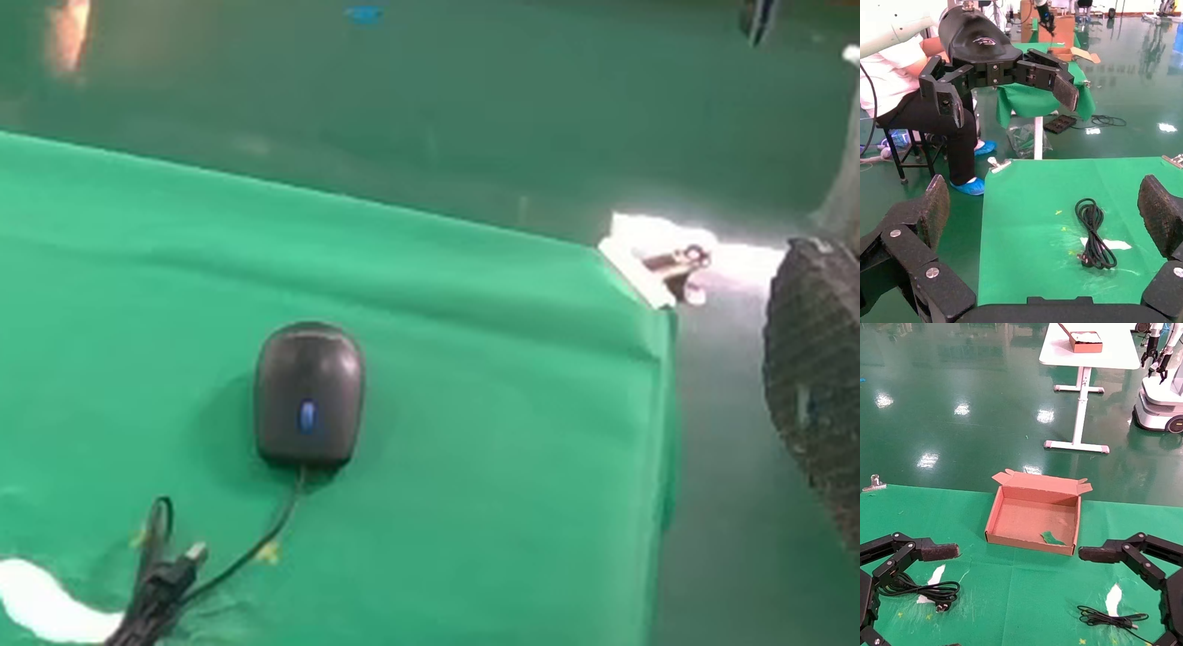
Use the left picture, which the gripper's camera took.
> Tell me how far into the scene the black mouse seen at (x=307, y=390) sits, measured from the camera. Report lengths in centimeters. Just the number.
69.0
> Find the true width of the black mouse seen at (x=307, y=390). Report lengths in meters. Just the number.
0.059
